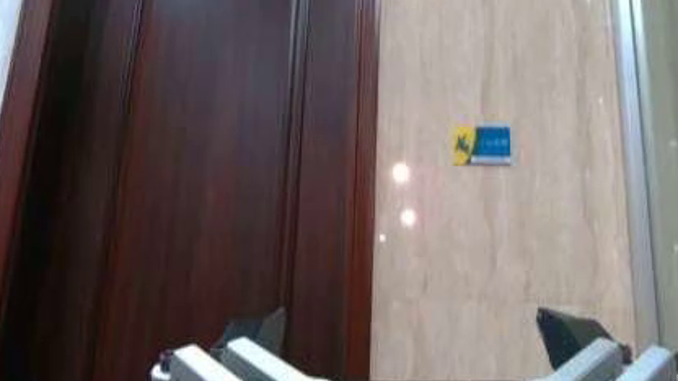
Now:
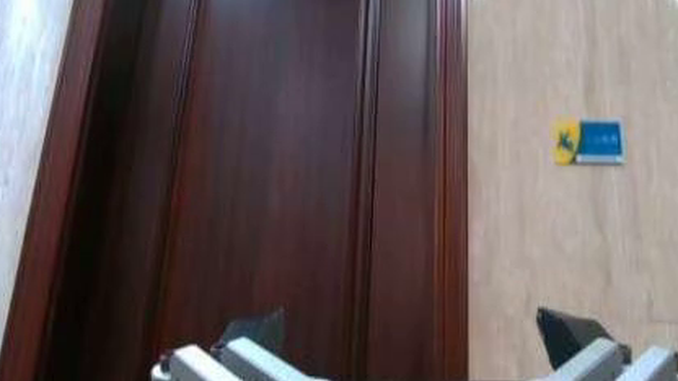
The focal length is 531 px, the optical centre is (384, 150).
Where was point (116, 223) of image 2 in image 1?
[65, 216]
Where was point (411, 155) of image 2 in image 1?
[333, 153]
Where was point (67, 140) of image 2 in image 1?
[16, 143]
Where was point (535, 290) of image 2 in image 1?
[431, 276]
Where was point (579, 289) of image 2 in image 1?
[468, 273]
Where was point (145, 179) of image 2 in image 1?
[92, 175]
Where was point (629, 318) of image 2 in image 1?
[509, 299]
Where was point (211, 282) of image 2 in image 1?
[152, 268]
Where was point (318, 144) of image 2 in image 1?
[250, 142]
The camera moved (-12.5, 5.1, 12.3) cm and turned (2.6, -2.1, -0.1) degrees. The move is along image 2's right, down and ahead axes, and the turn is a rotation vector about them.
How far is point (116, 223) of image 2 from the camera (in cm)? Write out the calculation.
Same point in image 1: (65, 216)
Lens distortion: small, but non-square pixels can throw off triangulation
Depth by eye ≈ 108.9 cm
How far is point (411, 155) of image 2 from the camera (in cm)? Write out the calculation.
Same point in image 1: (333, 153)
Lens distortion: small
Corrected for the turn = (333, 153) rotated by (-2.6, 2.1, 0.1) degrees = (353, 177)
Disparity in x = 353 - 411 = -58 px
Pixels from centre = 353 - 384 = -31 px
Depth = (focal length · move right - pixels from centre · move ahead) / disparity = (531 · (-12.5) - (-31) · 12.3) / (-58) = (-6637.5 - (-381.3)) / (-58) = -6256.2 / (-58) = 107.9 cm
